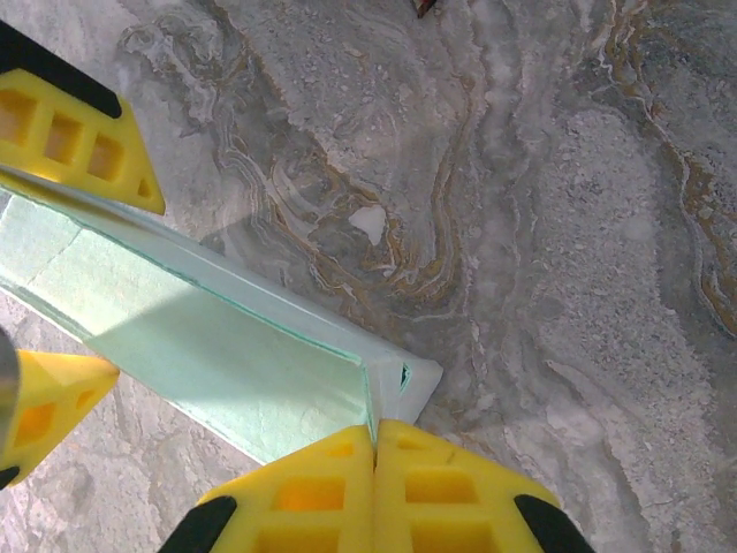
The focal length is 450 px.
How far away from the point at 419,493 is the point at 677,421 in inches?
6.65

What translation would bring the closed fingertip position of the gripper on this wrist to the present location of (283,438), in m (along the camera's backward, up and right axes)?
(-0.023, -0.006, -0.023)

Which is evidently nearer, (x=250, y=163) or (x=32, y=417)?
(x=32, y=417)

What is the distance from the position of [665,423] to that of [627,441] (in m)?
0.017

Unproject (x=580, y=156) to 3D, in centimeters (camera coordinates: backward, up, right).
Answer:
(-21.8, 5.9, 10.3)

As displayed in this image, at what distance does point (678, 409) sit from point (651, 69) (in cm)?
16.1

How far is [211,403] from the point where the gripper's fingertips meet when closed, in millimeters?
54

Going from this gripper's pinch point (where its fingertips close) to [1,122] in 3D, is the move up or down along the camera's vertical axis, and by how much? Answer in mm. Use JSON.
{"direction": "up", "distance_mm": 69}

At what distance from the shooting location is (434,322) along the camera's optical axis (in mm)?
218

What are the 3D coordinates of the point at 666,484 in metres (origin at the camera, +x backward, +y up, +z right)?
(-0.184, -0.086, 0.122)

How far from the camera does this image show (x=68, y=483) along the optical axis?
0.801ft

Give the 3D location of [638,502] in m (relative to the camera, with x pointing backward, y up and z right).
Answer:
(-0.185, -0.094, 0.111)

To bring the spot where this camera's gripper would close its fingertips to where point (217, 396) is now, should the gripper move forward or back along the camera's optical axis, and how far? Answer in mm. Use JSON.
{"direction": "forward", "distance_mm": 29}

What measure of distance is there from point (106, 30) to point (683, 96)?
1.162 ft

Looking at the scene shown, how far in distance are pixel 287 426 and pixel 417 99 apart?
0.192 metres

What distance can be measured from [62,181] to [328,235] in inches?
5.64

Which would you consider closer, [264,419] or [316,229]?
[264,419]

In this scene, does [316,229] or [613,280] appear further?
[316,229]

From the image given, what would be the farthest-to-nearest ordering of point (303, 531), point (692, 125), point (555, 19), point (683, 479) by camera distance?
point (555, 19) → point (692, 125) → point (683, 479) → point (303, 531)

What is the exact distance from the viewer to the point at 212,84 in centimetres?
27.7

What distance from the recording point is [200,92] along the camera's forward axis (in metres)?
0.278

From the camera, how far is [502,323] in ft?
0.692

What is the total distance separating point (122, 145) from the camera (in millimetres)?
119

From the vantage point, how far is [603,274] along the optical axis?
0.673 feet

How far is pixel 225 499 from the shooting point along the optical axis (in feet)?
0.208

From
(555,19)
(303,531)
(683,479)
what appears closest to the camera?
(303,531)

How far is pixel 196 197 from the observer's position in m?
0.263
